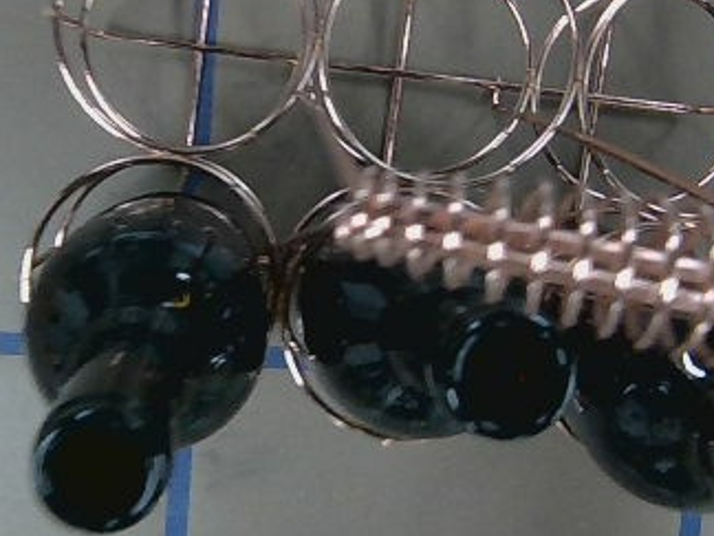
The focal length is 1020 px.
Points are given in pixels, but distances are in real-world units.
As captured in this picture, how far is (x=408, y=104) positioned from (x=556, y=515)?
199 mm

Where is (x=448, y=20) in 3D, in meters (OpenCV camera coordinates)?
(0.039, -0.107, 0.441)

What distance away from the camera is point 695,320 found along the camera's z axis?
0.467 feet

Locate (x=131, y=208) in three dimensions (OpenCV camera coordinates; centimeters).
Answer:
(-6.7, -1.8, 30.0)

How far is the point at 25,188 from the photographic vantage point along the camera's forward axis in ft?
1.418

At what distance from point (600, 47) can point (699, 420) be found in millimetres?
222

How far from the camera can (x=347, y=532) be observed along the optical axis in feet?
1.532

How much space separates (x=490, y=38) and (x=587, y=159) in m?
0.068

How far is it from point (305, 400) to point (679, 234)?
1.096ft

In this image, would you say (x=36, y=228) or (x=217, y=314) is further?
(x=36, y=228)

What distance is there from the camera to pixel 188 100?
434mm

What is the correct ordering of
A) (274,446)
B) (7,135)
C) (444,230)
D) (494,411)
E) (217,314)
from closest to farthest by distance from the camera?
(444,230) → (494,411) → (217,314) → (7,135) → (274,446)

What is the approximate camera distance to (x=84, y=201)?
0.435 metres

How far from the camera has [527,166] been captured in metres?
0.451

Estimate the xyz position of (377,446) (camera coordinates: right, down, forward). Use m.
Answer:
(0.009, 0.081, 0.463)

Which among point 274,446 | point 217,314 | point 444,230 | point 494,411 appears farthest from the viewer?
point 274,446

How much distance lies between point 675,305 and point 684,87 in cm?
34.8

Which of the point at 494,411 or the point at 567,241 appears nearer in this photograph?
the point at 567,241

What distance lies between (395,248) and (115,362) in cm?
10.5

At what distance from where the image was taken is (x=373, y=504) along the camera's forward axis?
467 millimetres

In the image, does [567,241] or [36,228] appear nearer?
[567,241]

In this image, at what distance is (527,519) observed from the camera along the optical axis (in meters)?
0.475

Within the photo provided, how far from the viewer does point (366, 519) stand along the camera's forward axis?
1.532 feet
